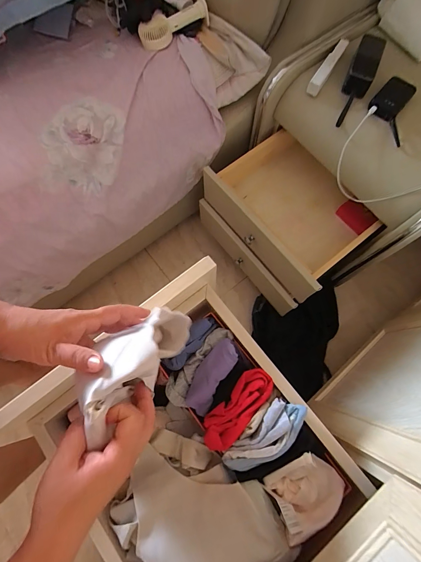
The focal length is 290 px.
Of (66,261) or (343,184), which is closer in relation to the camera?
(343,184)

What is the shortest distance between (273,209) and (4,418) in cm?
72.7

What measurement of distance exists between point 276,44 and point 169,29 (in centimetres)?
26.3

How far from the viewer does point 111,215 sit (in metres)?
0.72

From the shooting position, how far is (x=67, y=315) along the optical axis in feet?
1.06

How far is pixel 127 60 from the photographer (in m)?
0.67

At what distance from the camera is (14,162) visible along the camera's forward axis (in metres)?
0.62

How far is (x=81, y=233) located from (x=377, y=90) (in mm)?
745

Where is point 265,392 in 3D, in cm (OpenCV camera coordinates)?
(8.8, 17.8, 46.1)

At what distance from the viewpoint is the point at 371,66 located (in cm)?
61.7

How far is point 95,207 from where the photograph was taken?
0.69m

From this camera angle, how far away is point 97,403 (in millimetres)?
277

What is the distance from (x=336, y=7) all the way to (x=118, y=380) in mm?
905

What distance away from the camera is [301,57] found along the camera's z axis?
66.1 cm

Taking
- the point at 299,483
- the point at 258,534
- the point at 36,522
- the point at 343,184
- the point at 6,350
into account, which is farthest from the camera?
the point at 343,184

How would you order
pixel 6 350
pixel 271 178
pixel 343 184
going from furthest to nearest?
pixel 271 178, pixel 343 184, pixel 6 350

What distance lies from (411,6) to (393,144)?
0.964 ft

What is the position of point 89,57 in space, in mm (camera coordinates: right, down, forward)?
(-290, -533, 694)

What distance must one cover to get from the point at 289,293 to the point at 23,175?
683mm

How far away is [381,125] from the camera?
0.62m

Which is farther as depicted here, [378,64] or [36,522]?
[378,64]

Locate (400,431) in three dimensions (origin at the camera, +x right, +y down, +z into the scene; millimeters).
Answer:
(288, 227, 439)

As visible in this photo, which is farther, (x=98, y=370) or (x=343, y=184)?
(x=343, y=184)
